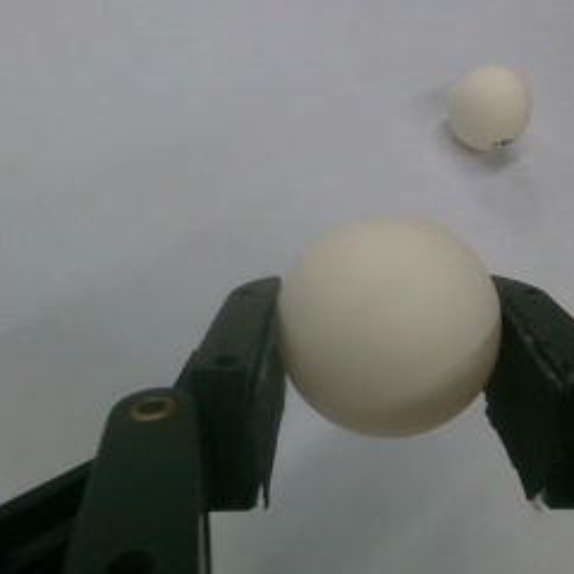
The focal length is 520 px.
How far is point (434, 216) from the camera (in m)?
0.241
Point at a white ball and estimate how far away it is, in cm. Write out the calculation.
Location: (489, 104)
Edge pixels: (489, 68), (489, 149)
Span in pixels = 149 - 68 = 81 px
Real span: about 3.7 cm
Depth = focal length * real span / span in pixels = 520 * 3.7 / 81 = 23.8 cm
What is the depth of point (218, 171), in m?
0.227
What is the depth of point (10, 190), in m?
0.200
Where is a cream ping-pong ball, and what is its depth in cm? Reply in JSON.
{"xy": [391, 307], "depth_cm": 6.6}
